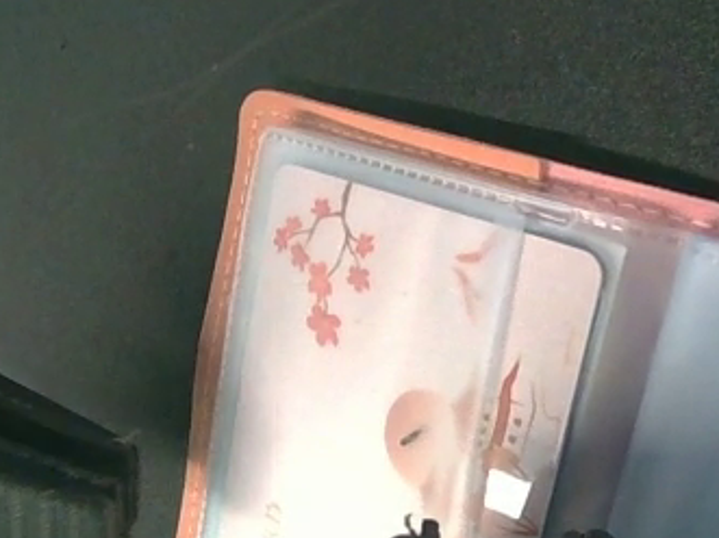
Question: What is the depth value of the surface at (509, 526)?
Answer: 10.2 centimeters

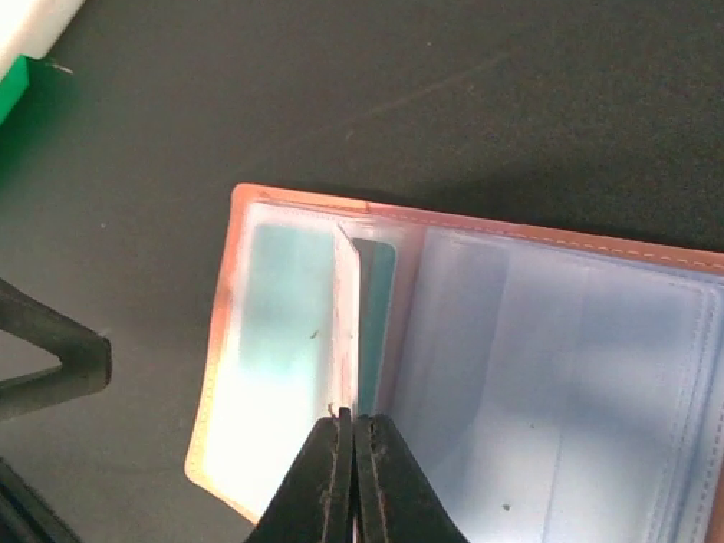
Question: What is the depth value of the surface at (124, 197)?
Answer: 24.8 centimeters

